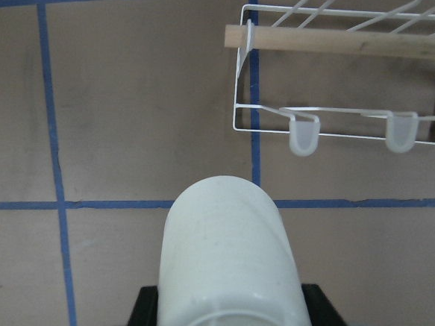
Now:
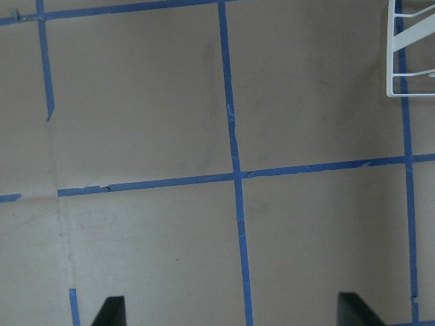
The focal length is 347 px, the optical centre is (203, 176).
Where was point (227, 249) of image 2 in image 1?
[51, 281]
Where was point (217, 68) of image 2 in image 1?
[37, 82]
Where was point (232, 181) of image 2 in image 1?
[55, 211]
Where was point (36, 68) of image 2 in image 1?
out of view
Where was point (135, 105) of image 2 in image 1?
out of view
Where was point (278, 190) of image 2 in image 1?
[106, 225]
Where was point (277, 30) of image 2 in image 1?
[105, 41]
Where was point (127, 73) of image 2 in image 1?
out of view
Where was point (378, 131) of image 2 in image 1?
[221, 169]
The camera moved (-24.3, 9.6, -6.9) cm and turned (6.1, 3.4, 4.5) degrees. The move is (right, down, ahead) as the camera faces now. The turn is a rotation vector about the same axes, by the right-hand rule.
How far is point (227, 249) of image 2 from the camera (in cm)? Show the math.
Match in image 1: (51, 281)
Lens distortion: small
With the camera's turn undone = (51, 281) rotated by (-6.1, -3.4, -4.5) degrees = (30, 340)
Shift in x = 30 - 227 = -197 px
Pixels from centre = 30 - 203 = -173 px
Depth = (focal length * move right - pixels from centre * move ahead) / shift = (347 * (-24.3) - (-173) * (-6.9)) / (-197) = (-8432.1 - 1193.7) / (-197) = -9625.8 / (-197) = 48.9 cm
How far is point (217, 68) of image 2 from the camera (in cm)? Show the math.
Match in image 1: (37, 82)
Lens distortion: small
With the camera's turn undone = (37, 82) rotated by (-6.1, -3.4, -4.5) degrees = (9, 132)
Shift in x = 9 - 217 = -208 px
Pixels from centre = 9 - 203 = -194 px
Depth = (focal length * move right - pixels from centre * move ahead) / shift = (347 * (-24.3) - (-194) * (-6.9)) / (-208) = (-8432.1 - 1338.6) / (-208) = -9770.7 / (-208) = 47.0 cm
